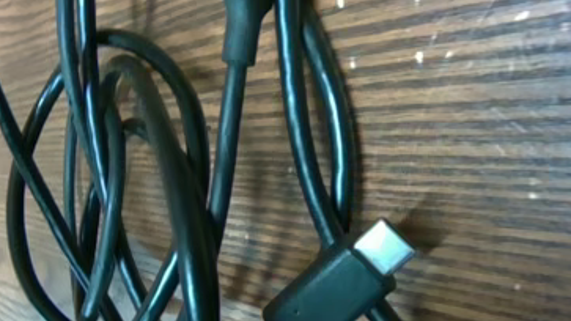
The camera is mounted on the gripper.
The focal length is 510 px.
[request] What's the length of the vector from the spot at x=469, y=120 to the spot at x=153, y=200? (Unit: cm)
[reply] approx. 10.1 cm
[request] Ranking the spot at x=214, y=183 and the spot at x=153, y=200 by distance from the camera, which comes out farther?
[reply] the spot at x=153, y=200
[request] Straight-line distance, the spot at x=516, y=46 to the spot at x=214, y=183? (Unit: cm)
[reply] approx. 5.8 cm
